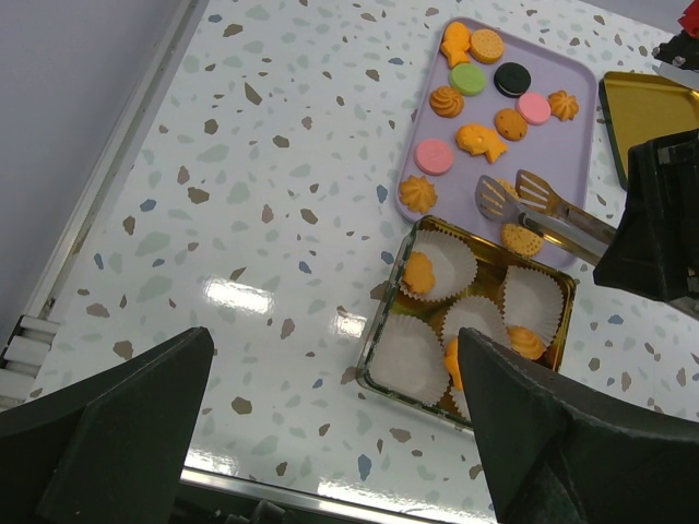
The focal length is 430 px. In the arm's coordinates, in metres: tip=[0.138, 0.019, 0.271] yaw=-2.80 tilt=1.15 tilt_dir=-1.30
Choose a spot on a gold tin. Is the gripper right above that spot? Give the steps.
Gold tin: at (494, 259)
Spot straight below the gripper: (299, 375)
Offset right in the picture ≈ 0.190 m
Offset up in the picture ≈ 0.115 m
Picture right, in the arm's axes = (cos(yaw), sin(yaw)) = (cos(-2.80), sin(-2.80)) = (-0.942, -0.335)
Picture up, in the arm's axes = (-sin(yaw), cos(yaw)) = (0.335, -0.942)
Move = offset right × picture right + offset up × picture up = 0.190 × (-0.942, -0.335) + 0.115 × (0.335, -0.942) = (-0.140, -0.172) m
Goal = tip + move = (0.138, 0.019) + (-0.140, -0.172) = (-0.002, -0.153) m
Length of the move = √((-0.140)² + (-0.172)²) = 0.222 m
Lined up (within 0.02 m)? 0.222 ≥ 0.02, so no
